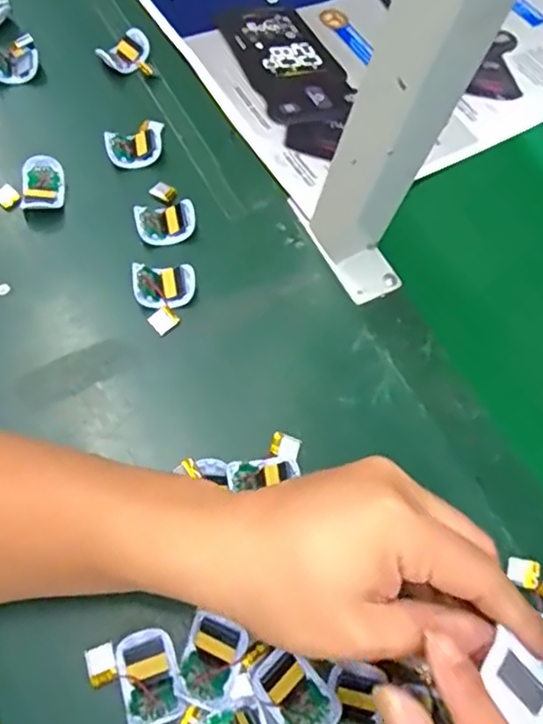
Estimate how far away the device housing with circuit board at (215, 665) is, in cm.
33.6
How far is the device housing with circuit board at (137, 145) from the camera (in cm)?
50.5
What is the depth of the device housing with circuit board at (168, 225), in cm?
47.0
